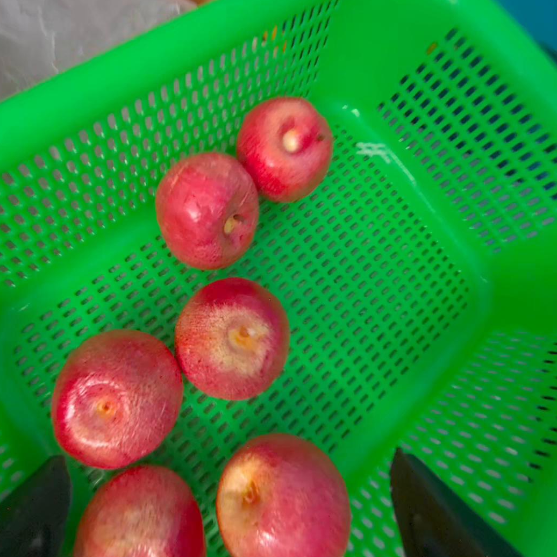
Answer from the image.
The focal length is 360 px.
If a crop mistakenly cut the red speckled apple at x=141, y=546 out of the photo, which half was removed, left or right?
Answer: left
Would turning the camera to the left make the green basket at x=481, y=272 drift toward the edge of the frame?
Answer: yes
